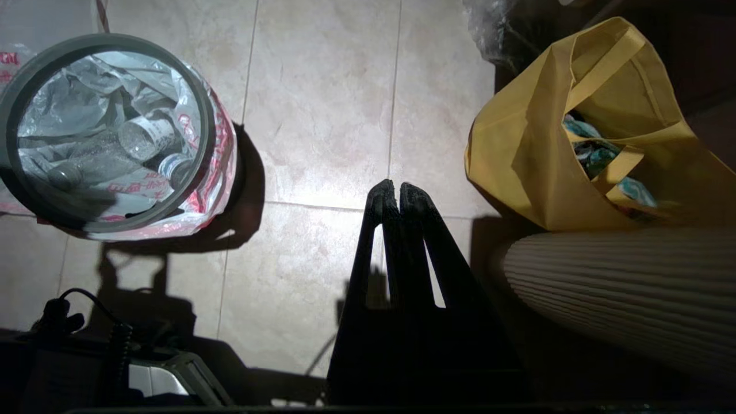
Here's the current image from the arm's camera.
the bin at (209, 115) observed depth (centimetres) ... 48
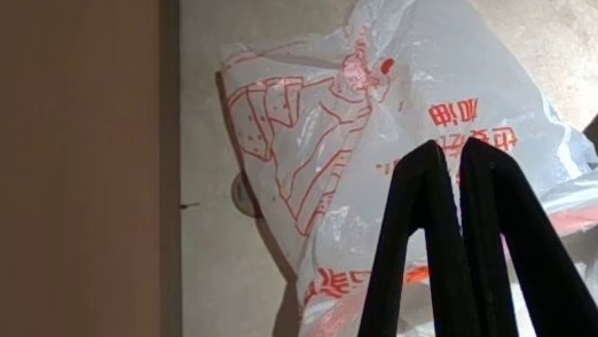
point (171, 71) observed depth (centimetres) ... 76
